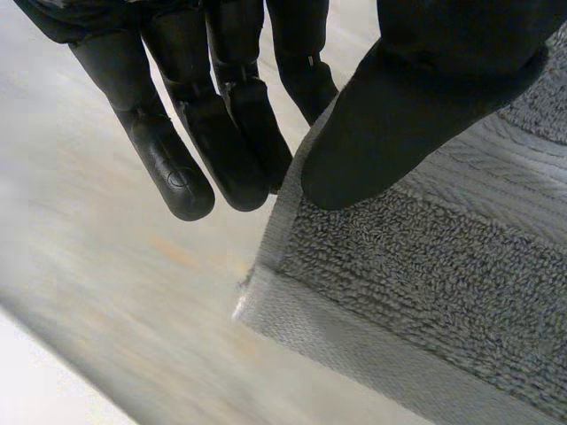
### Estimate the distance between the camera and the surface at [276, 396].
16.1in.

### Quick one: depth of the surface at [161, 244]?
16.4in.

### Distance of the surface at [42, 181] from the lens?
16.8in.

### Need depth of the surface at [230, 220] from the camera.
16.1in.

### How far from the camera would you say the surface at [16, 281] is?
16.8in.

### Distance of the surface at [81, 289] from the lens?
16.7in.

